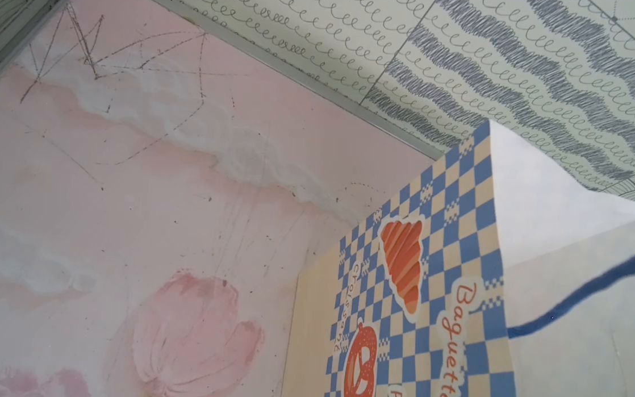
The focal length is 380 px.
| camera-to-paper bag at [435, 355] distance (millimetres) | 180 |
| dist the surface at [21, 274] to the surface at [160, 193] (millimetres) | 124 |
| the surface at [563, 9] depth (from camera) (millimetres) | 405 |
